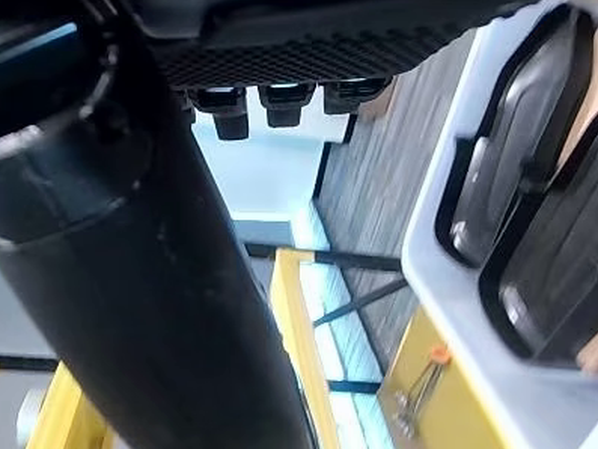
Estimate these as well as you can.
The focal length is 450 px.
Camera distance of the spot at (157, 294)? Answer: approximately 6.2 centimeters
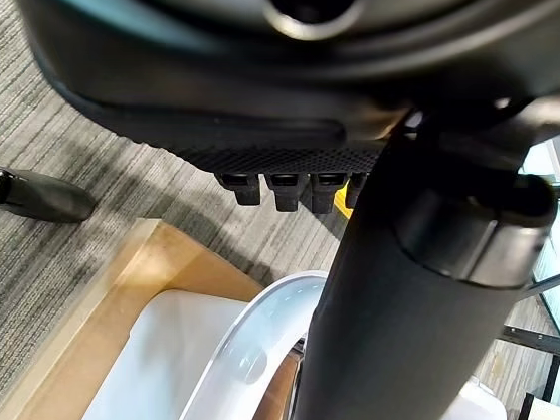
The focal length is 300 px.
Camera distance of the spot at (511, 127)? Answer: approximately 6.0 centimeters
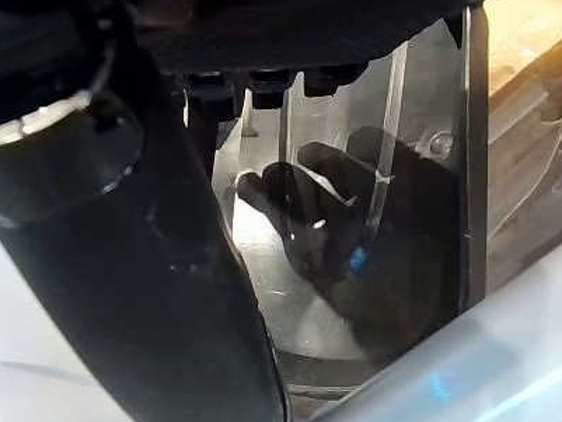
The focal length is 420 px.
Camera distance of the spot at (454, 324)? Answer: approximately 9.2 centimeters
